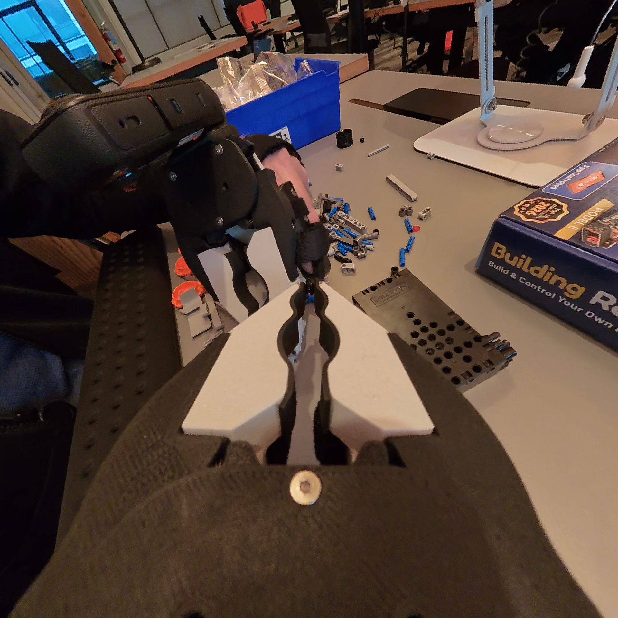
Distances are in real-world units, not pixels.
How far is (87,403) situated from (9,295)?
14.4 centimetres

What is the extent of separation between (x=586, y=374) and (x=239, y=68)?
708 millimetres

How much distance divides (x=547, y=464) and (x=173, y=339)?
1.024ft

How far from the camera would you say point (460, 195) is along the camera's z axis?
31.6cm

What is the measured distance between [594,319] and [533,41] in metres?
1.940

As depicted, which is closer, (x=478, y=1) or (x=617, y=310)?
(x=617, y=310)

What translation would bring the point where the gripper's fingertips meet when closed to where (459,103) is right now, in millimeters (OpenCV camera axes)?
(273, -359, 319)

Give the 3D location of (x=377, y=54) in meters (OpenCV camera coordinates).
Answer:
(0.957, -3.556, 3.628)

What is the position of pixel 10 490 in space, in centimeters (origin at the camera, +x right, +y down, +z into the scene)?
(-23.5, 14.3, 20.5)

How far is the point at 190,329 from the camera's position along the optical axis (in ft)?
0.938

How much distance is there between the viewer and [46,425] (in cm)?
23.4

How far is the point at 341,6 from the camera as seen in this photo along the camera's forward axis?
7.887ft

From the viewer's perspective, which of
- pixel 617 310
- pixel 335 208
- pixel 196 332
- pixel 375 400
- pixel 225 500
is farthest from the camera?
pixel 335 208

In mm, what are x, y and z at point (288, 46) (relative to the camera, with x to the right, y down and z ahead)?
(-368, -4659, 4596)

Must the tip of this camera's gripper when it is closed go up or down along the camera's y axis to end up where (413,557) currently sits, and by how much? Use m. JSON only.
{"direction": "down", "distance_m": 0.054}

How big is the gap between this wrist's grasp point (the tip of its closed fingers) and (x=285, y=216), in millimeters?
50

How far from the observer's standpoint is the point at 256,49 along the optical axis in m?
1.258

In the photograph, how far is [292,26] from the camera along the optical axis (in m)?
3.146

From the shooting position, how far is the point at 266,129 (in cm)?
47.6

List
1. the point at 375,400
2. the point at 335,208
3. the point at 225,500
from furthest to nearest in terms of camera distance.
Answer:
the point at 335,208, the point at 375,400, the point at 225,500

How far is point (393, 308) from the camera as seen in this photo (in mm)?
212

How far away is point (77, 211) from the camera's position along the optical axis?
352 mm

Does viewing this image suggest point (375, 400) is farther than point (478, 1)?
No

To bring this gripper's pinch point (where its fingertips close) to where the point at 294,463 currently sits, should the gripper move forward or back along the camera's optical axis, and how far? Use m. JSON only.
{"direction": "forward", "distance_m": 0.030}

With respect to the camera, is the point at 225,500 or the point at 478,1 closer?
the point at 225,500

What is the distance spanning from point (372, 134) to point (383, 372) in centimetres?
54.1

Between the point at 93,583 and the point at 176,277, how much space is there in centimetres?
36.3
